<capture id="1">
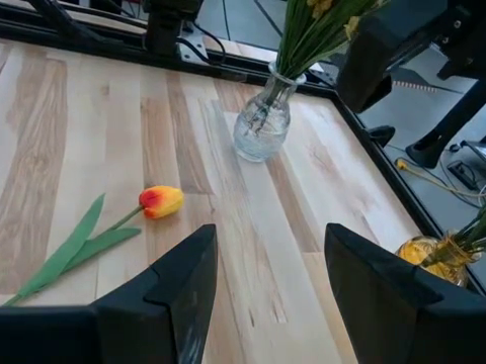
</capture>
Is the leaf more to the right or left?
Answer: left
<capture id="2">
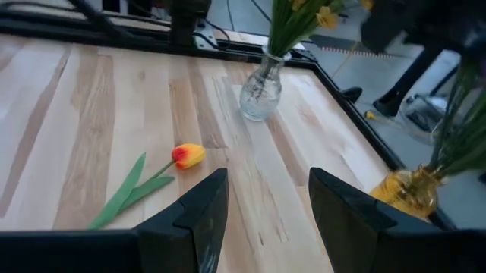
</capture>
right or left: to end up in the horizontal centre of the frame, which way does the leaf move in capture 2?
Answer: right
